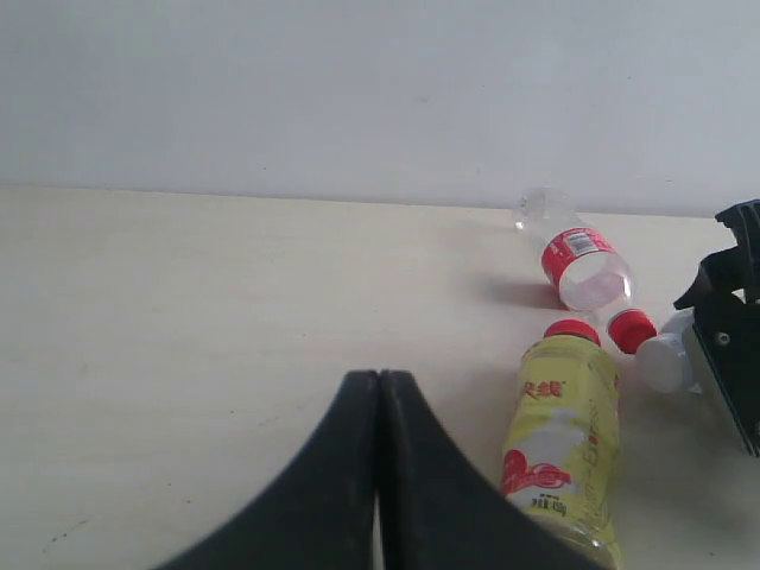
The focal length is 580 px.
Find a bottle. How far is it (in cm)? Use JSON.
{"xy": [561, 450], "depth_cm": 30.3}
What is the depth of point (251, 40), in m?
0.592
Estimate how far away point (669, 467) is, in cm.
38.0
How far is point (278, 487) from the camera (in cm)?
7.5
